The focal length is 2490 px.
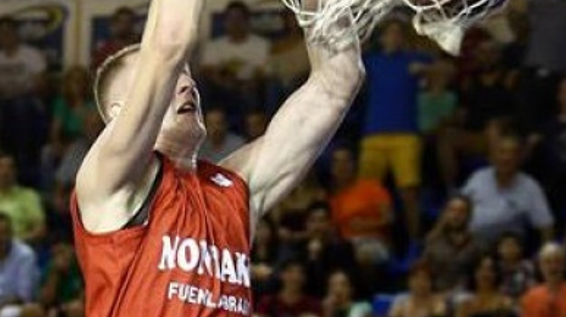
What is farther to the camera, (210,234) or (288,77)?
(288,77)

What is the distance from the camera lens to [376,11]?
616cm

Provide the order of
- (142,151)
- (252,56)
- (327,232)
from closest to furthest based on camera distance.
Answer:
(142,151), (327,232), (252,56)

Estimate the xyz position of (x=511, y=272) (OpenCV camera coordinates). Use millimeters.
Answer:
(1282, 639, 13966)

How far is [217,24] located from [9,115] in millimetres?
2068

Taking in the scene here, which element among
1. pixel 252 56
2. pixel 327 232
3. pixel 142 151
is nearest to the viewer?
pixel 142 151

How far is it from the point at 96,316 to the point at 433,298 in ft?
27.1

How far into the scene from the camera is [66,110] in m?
17.2

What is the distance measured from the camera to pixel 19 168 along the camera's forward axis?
17461 mm

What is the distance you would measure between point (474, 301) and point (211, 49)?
15.5ft

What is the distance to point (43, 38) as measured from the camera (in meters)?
20.0

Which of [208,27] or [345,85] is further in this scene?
[208,27]

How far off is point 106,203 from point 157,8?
0.46 m

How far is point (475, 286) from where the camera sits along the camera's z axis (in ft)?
46.3

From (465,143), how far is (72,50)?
5.00m

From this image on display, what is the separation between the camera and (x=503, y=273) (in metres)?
14.0

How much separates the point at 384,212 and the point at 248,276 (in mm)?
9356

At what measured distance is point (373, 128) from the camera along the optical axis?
15625mm

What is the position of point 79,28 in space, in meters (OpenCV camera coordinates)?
(-1.62, -1.03, 19.85)

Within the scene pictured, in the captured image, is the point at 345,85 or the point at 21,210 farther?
the point at 21,210

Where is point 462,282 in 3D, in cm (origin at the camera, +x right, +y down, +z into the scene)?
(103, 71, 1429)

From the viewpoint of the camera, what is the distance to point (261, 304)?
14.4 meters

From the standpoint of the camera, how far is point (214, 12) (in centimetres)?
1906
